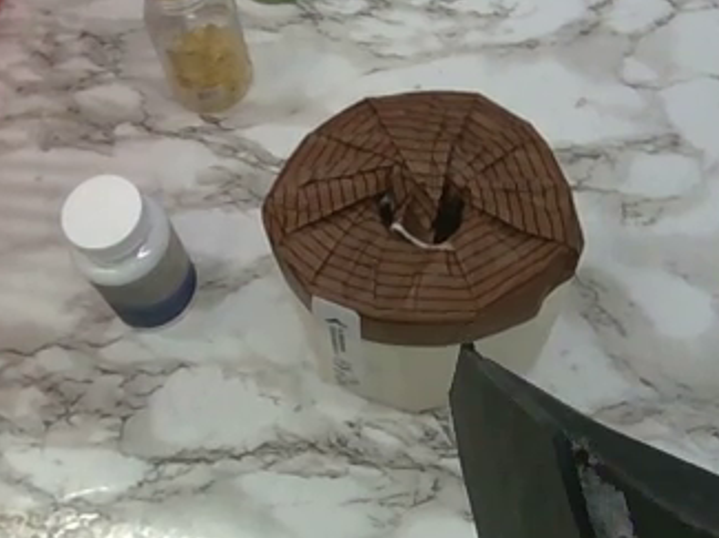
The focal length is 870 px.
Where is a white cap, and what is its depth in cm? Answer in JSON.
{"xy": [105, 213], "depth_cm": 39.4}
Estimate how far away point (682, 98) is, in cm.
46.2
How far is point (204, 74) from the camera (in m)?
0.486
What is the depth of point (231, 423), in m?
0.431
